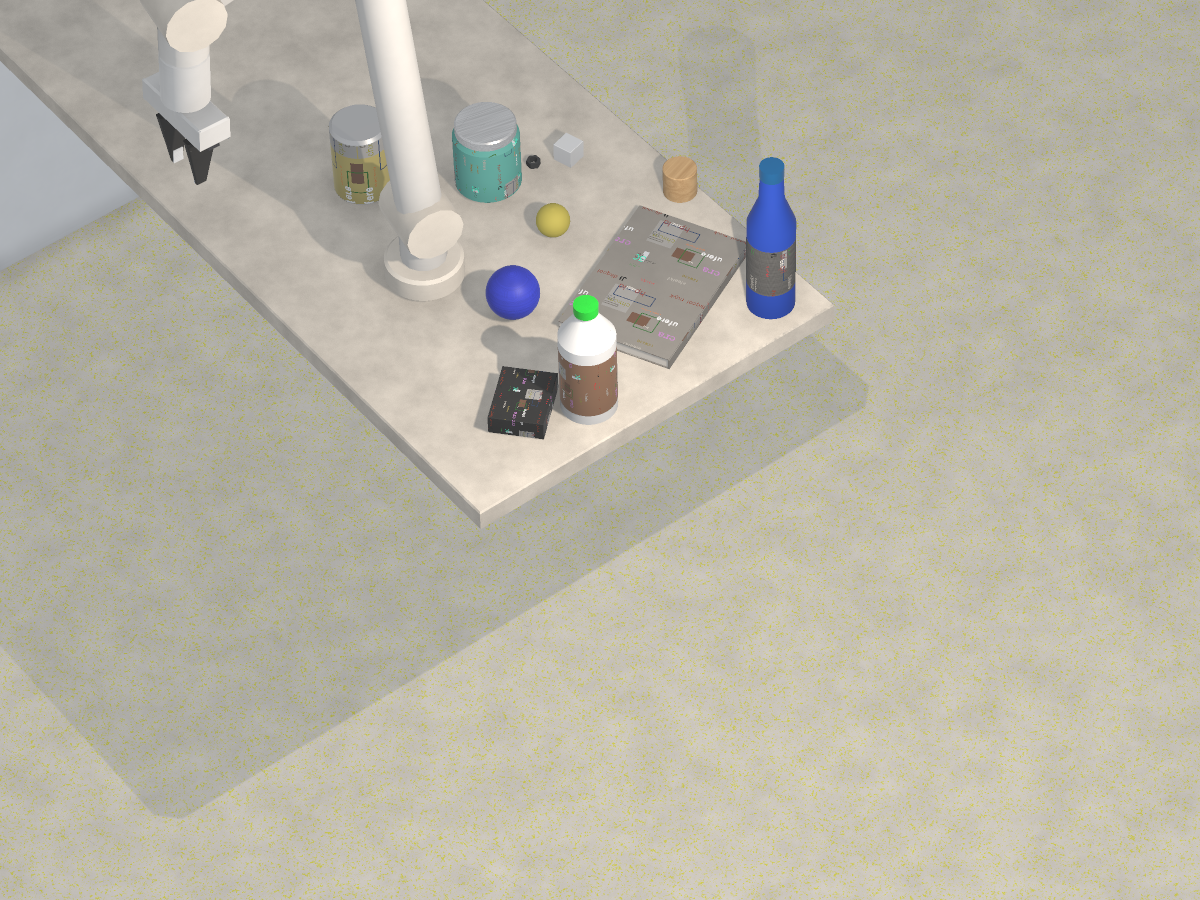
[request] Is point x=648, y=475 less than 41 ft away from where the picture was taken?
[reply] Yes.
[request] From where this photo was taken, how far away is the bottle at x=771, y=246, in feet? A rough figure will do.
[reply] 18
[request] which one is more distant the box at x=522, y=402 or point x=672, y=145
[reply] point x=672, y=145
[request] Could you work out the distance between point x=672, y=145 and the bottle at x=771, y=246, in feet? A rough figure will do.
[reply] 4
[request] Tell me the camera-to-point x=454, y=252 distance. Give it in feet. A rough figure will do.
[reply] 18
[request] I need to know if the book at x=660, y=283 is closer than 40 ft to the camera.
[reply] Yes.
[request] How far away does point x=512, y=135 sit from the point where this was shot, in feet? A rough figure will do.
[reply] 18
